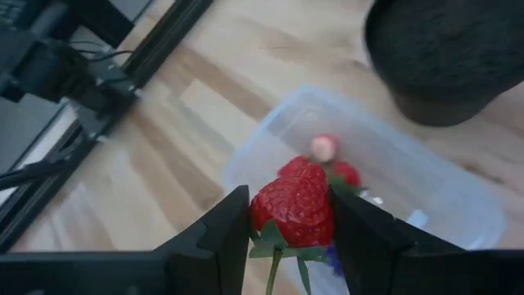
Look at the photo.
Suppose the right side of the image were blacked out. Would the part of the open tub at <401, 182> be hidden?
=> Yes.
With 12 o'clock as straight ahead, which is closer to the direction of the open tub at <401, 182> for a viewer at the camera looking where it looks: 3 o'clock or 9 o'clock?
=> 3 o'clock.
